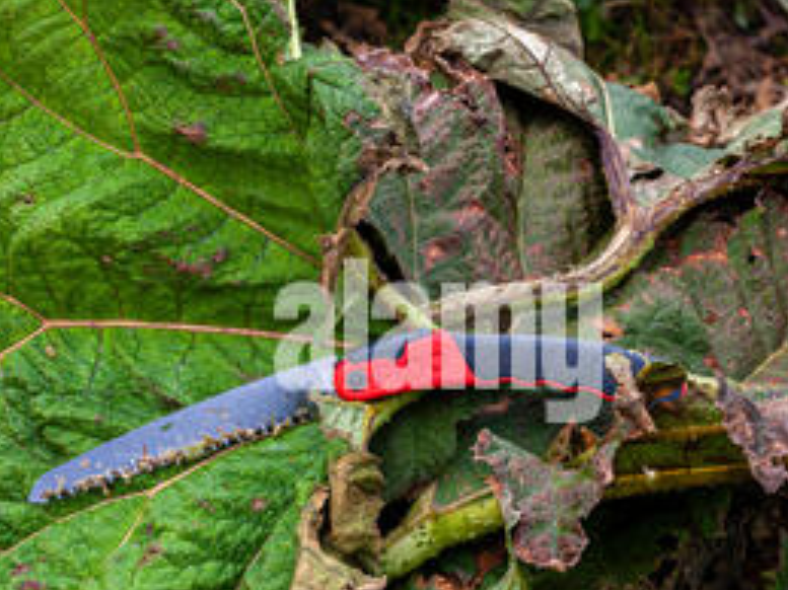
What width must the gripper clear to close on the serrated blade near <193, 430>?
Options: 6cm | 12cm | 24cm | 3cm
3cm
Going by actual dimensions, which is the bigger object here, the folding pruning saw or the serrated blade near <193, 430>?
Options: the serrated blade | the folding pruning saw
the folding pruning saw
Checking: how far is the thick plant stalk near <491, 518> from my camera right now?
Options: 234cm | 418cm | 748cm | 130cm
130cm
The folding pruning saw is how far from the camera?
Options: 250cm | 130cm
130cm
how far away is the serrated blade near <193, 430> from the camera in this shot
Options: 93cm | 135cm
135cm
